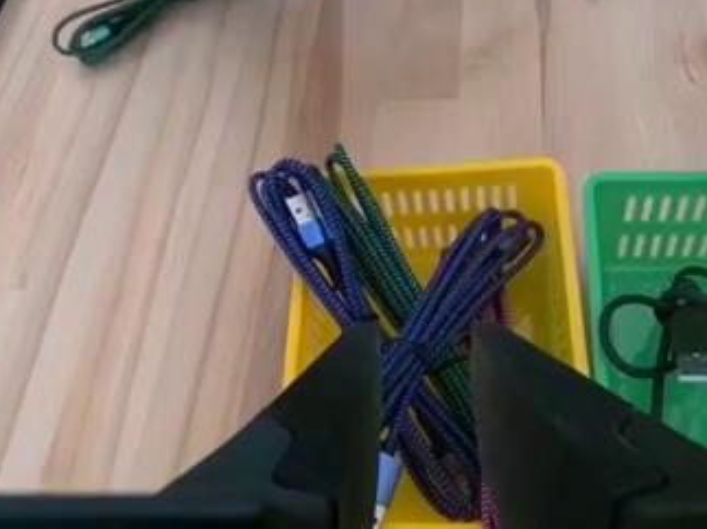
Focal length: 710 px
Prompt: In terms of distance from the camera, by what margin does the spot at (644, 46) exceed the spot at (666, 464)? (in cm) No need to be exact.
Response: Looks like 33 cm.

Prompt: As seen in the photo, which lies farther from the camera: the spot at (18, 22) or the spot at (134, 276)?
Response: That would be the spot at (18, 22).

Prompt: The spot at (303, 7) from the spot at (134, 276), distance? (in cm) No need to be exact.
Response: Straight line: 21 cm.

Prompt: What depth does the camera see the spot at (377, 95) at? (in cm) No need to be exact.
Response: It's about 41 cm away.

Prompt: Judging from the image, how far is the spot at (377, 95) from the spot at (18, 22)? (in cm) No need to be exact.
Response: Straight line: 28 cm.

Prompt: If I'm looking through this camera, how far away is the spot at (303, 7)? (in cm) No need to be exact.
Response: It's 46 cm away.

Prompt: In this picture, how far from the camera is the spot at (436, 79)? (in cm) No need to be exact.
Response: Roughly 41 cm from the viewpoint.

